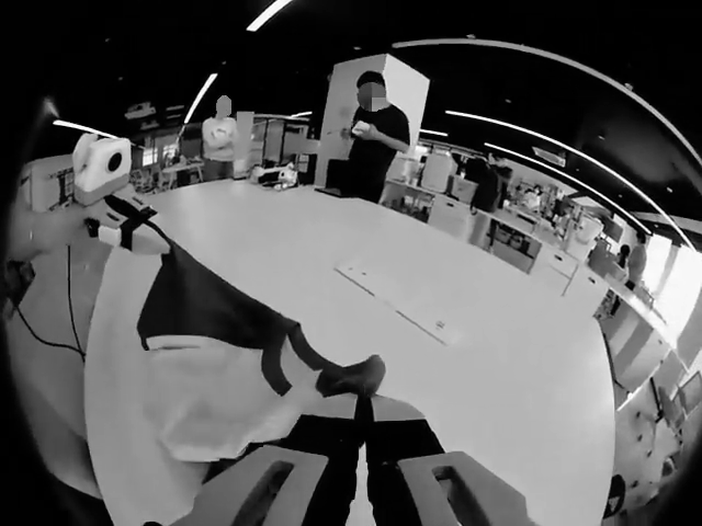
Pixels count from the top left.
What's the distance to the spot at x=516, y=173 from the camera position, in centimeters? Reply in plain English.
Close to 399.6 centimetres.
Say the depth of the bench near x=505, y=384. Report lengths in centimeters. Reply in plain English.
Around 28.5 centimetres.
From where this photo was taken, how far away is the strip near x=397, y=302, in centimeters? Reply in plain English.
43.8 centimetres.
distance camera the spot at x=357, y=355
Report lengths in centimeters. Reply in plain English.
About 31.5 centimetres.
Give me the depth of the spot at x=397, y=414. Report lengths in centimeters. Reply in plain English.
Around 8.5 centimetres.
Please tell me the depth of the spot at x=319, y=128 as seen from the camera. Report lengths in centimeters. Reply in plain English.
Maybe 301.3 centimetres.
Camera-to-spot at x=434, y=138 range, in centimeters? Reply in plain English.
471.6 centimetres, roughly.
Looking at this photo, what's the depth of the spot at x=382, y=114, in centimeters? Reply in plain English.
Approximately 117.9 centimetres.
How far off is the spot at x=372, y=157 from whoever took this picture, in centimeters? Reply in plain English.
Looks like 130.2 centimetres.
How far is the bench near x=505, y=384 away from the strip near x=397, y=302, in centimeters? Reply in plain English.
About 24.8 centimetres.
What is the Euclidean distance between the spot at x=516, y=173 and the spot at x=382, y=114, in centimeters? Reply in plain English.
Best guess: 469.6 centimetres.
